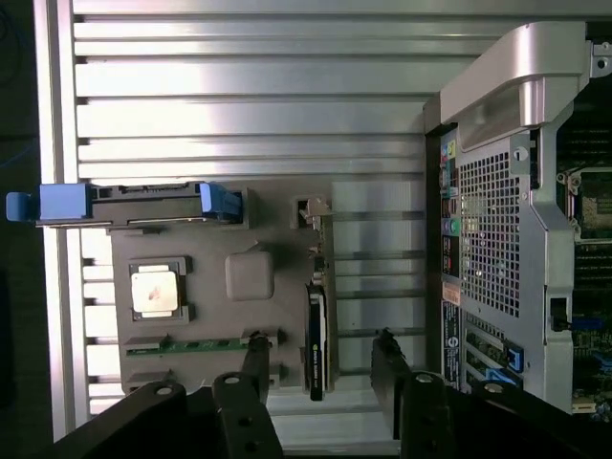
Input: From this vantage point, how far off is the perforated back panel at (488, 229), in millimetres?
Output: 282mm
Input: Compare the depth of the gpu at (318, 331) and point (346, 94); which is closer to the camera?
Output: The gpu at (318, 331)
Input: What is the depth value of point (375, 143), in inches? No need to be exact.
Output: 15in
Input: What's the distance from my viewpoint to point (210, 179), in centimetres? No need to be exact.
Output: 38cm
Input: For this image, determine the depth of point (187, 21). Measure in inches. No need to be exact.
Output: 15in
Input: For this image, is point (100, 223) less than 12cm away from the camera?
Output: No
